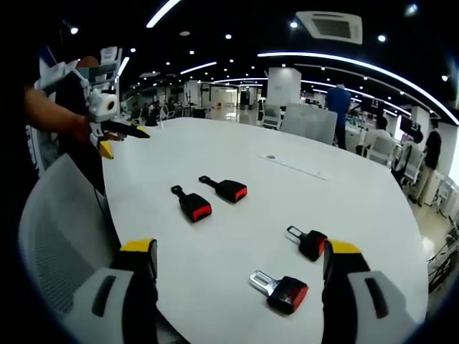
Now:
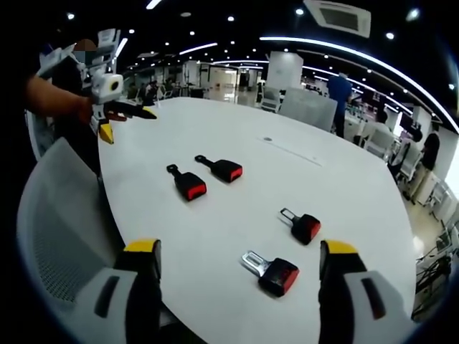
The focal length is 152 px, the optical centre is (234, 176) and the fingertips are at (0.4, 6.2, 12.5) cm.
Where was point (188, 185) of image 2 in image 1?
[193, 206]
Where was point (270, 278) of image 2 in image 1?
[279, 297]
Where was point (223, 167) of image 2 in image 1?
[227, 187]
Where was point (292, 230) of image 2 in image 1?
[299, 247]
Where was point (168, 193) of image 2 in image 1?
[173, 215]
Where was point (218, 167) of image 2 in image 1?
[222, 187]
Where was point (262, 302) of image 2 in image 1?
[271, 321]
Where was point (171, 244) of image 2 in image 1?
[176, 266]
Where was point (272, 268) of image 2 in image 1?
[280, 286]
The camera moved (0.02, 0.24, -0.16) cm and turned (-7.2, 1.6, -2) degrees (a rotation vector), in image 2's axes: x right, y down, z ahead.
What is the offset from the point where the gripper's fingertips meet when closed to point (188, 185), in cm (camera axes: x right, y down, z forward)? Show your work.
Same point in image 1: (193, 206)
Lens distortion: small
Corrected for the turn = (193, 206) rotated by (7.2, -1.6, 2) degrees = (188, 185)
Disparity in x = 188 − 188 = 0 px, too small to triangulate
Depth by eye ≈ 29.6 cm
Right of the camera ≈ -9.2 cm
Down from the camera ≈ 1.8 cm
Offset = (right, down, depth) − fingertips = (-9.2, 1.8, 29.6) − (0.4, 6.2, 12.5) = (-9.6, -4.4, 17.1) cm
Would the fingertips close on that exact spot? no
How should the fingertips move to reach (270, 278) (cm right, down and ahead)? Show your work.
Same point in image 1: (279, 297)
Lens distortion: too large to triangulate
Depth by eye ≈ 16.4 cm
Right of the camera ≈ 4.8 cm
Down from the camera ≈ 13.7 cm
Offset = (right, down, depth) − fingertips = (4.8, 13.7, 16.4) − (0.4, 6.2, 12.5) = (4.4, 7.5, 3.9) cm
Would the fingertips close on that exact spot? no
